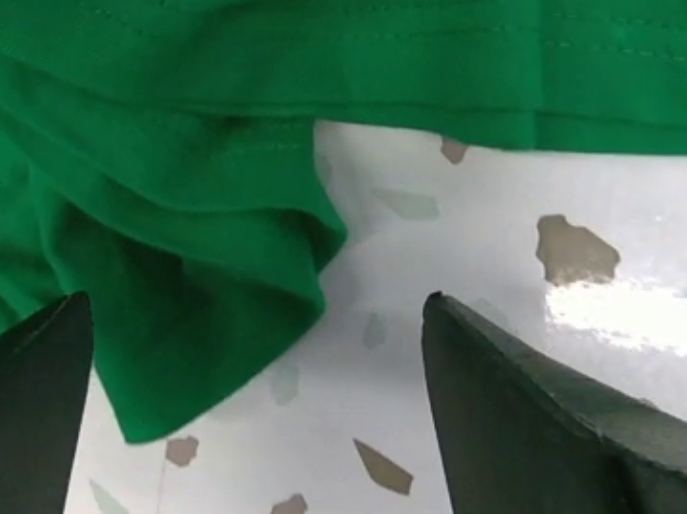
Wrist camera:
Estimate depth: the point at (659, 428). Use cm. Answer: 8.8
What distance separates the point at (335, 383) from the camera, in cm? Answer: 18.5
i need the depth for the point at (219, 41)
Use cm. Answer: 14.0
Which is closer: the point at (684, 46), the point at (219, 513)? Answer: point at (684, 46)
I want to know how far the point at (393, 211) is from the camera. Use cm. Answer: 17.2
